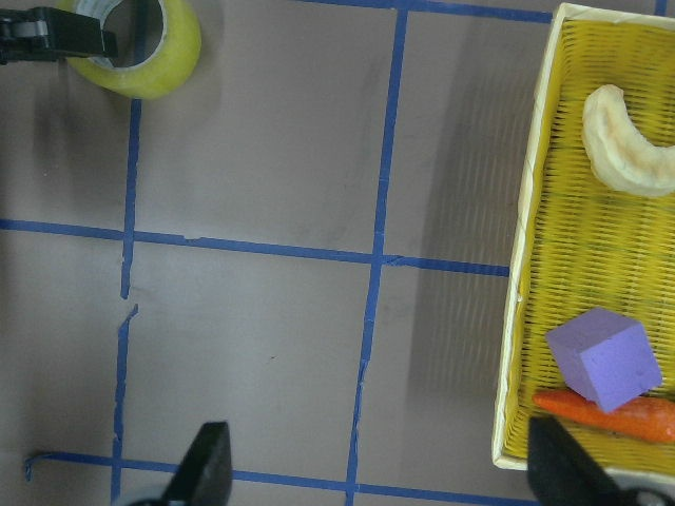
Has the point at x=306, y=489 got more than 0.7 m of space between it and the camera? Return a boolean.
false
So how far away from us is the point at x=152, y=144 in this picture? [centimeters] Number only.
47.2
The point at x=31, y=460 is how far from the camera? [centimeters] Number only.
51.0
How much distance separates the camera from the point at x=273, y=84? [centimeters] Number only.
46.2
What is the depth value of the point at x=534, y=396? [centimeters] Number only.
46.2
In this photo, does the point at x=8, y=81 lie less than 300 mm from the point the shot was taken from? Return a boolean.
false
